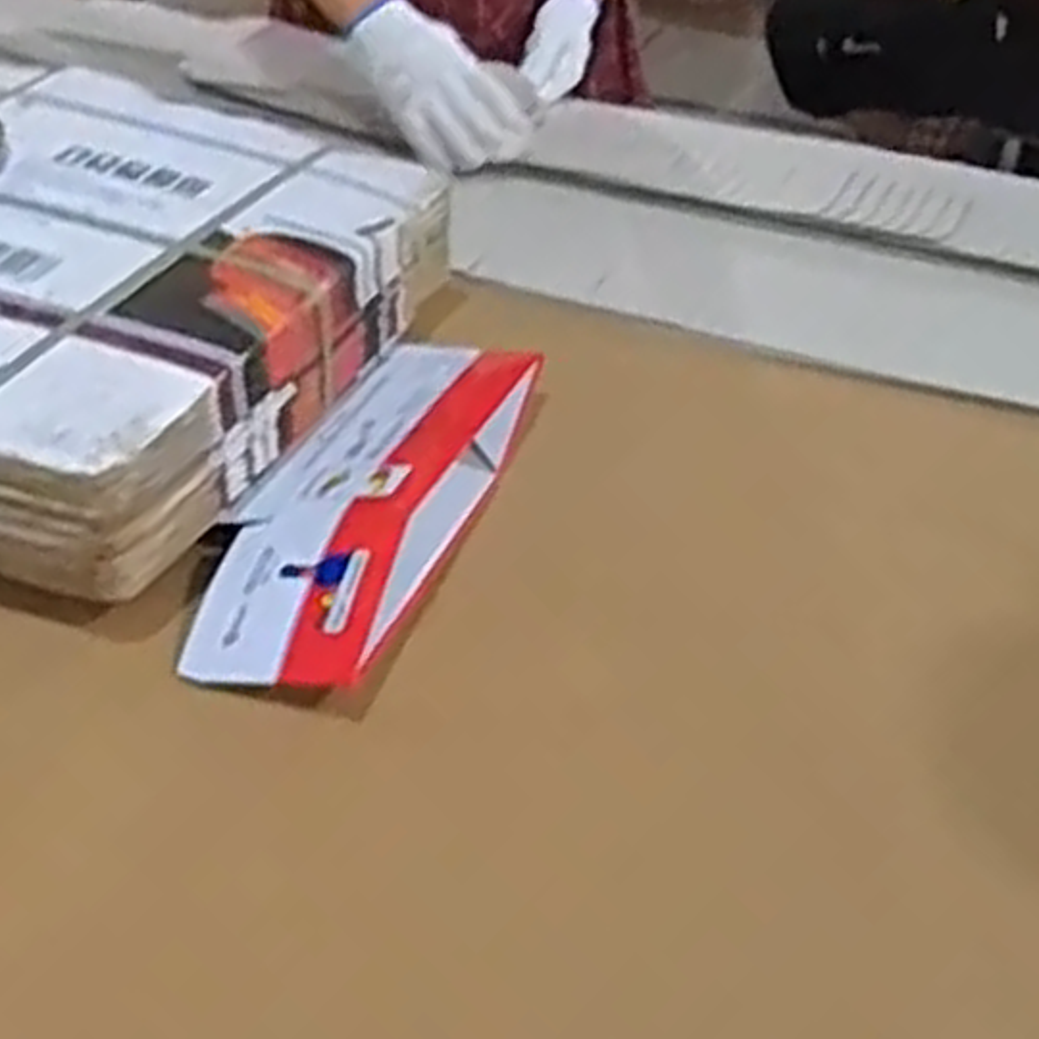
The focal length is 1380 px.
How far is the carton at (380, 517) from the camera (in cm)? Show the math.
Opposite edges: (467, 349), (236, 689)
Real size: about 24.9 cm
Apparent size = sqrt((467 - 236)^2 + (689 - 349)^2) = 411 px
Depth = focal length * real size / apparent size = 1380 * 24.9 / 411 = 83.6 cm
